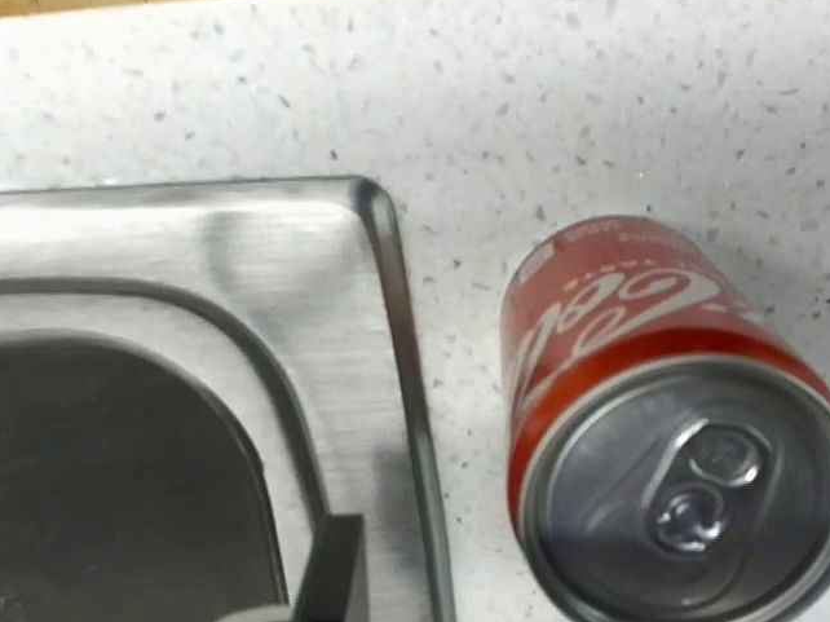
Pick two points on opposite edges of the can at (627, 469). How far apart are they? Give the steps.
Actual size ≈ 5.2 cm
Endpoints: (529, 563), (771, 333)
Apparent size = √((771 - 529)² + (563 - 333)²) = 334 px
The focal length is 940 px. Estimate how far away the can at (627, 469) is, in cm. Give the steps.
Depth = focal length × actual size / apparent size = 940 × 5.2 / 334 = 14.6 cm
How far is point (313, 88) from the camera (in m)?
0.22
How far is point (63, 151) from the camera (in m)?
0.23
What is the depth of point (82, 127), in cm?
22.9
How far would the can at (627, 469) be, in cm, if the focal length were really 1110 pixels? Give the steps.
Depth = focal length × actual size / apparent size = 1110 × 5.2 / 334 = 17.3 cm
